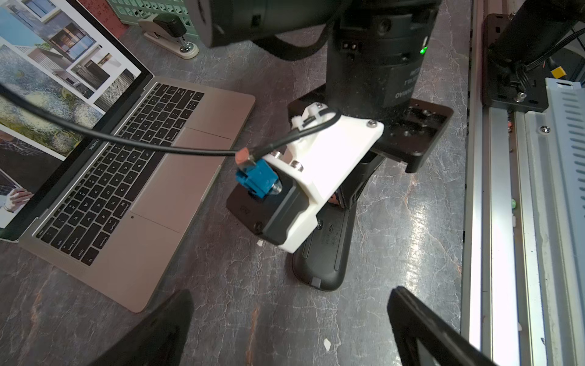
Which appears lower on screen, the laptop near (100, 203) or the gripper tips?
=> the gripper tips
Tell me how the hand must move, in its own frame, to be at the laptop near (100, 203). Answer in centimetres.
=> 26.0 cm left, 6.5 cm down and 17.5 cm forward
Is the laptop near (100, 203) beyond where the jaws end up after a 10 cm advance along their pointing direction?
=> yes
